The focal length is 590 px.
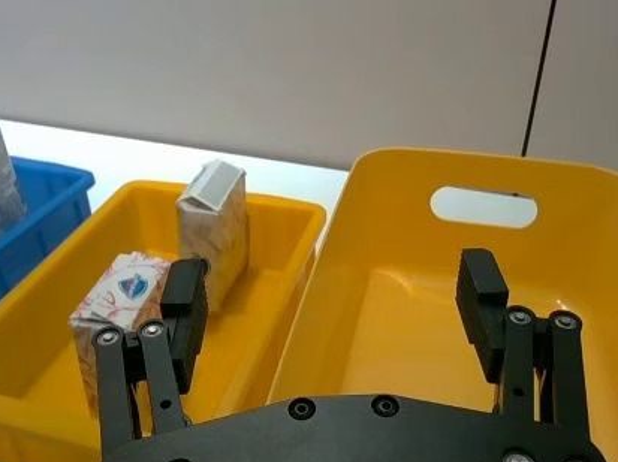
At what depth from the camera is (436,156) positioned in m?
0.447

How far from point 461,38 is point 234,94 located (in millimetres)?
260

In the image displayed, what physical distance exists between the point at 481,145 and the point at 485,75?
0.077 meters

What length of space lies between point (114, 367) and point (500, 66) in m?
0.503

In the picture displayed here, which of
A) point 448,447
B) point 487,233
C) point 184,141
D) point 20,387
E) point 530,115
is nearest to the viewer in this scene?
point 448,447

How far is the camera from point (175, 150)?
0.721 m

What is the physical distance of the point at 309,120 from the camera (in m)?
0.657

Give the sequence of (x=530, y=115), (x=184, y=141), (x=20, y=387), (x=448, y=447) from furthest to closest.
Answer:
(x=184, y=141), (x=530, y=115), (x=20, y=387), (x=448, y=447)

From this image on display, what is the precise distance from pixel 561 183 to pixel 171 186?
0.317 meters

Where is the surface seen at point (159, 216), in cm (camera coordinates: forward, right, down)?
(52.3, -13.3, -1.4)

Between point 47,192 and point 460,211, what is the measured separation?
40.3 cm

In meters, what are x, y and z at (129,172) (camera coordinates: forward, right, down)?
(0.678, -0.208, -0.068)

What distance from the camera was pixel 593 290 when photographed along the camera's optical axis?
45.5 centimetres

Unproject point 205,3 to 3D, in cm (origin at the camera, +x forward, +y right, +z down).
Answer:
(61.3, -10.9, -24.1)

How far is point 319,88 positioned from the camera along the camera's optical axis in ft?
2.066

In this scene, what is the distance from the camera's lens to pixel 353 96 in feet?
2.040

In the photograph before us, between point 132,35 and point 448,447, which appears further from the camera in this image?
point 132,35

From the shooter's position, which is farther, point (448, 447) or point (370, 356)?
point (370, 356)

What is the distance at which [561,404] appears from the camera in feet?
0.459

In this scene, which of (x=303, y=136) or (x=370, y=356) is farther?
(x=303, y=136)

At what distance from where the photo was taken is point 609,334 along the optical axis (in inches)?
16.51

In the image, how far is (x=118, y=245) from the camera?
0.499m

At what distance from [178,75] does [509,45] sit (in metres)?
0.364
